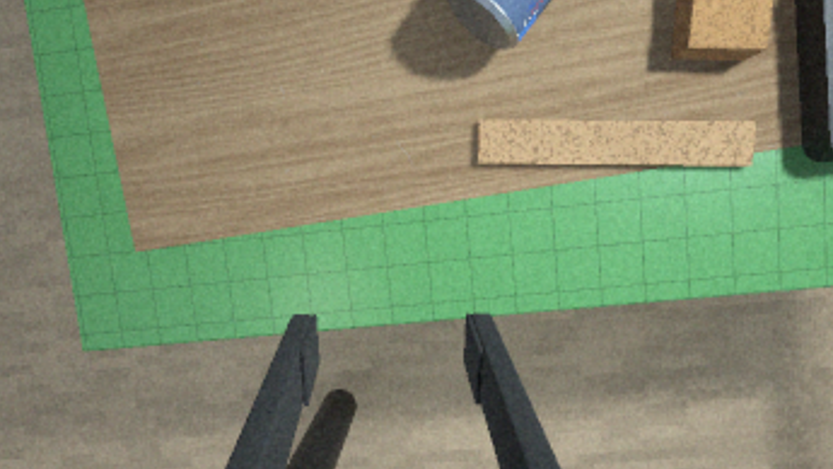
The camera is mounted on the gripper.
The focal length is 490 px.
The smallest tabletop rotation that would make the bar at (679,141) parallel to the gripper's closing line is 1 degree.
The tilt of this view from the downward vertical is 3 degrees.
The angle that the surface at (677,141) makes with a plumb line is 90 degrees.
